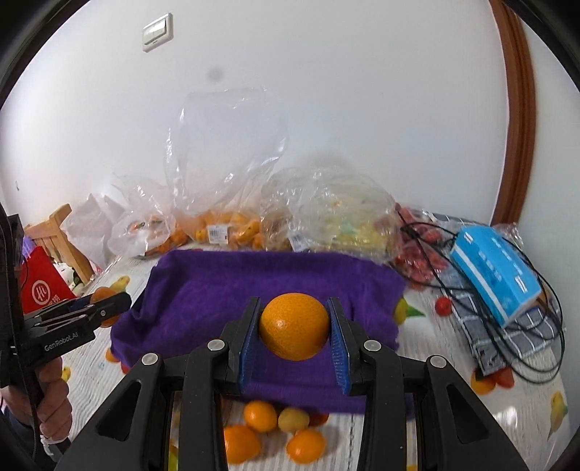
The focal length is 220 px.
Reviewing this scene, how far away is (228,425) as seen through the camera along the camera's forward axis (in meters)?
0.165

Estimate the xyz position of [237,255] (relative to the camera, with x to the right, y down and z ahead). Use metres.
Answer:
(-0.089, 0.014, 0.346)

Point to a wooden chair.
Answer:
(61, 236)

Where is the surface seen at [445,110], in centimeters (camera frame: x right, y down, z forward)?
(29.4, -26.6, 30.1)

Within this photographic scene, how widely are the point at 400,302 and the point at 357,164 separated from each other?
27.2 cm

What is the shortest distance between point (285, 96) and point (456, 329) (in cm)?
46.4

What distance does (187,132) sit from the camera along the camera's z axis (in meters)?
0.250

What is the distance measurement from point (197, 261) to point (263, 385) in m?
0.249

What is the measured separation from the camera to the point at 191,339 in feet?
0.823

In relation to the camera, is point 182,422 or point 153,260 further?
point 153,260

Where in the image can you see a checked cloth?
[508, 337]

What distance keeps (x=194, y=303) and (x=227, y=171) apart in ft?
0.641

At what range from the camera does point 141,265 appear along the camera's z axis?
39.4 cm

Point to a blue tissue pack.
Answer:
(497, 275)

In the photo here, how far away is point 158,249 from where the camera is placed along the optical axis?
407 millimetres

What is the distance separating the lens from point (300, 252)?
33.1 cm

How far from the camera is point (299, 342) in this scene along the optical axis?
0.094m

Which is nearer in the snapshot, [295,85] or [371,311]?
[371,311]

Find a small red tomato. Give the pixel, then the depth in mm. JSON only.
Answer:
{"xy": [443, 306], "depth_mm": 240}

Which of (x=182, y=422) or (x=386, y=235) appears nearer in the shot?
(x=182, y=422)

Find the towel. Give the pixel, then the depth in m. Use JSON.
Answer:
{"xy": [253, 286], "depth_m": 0.327}

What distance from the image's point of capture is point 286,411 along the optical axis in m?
0.164
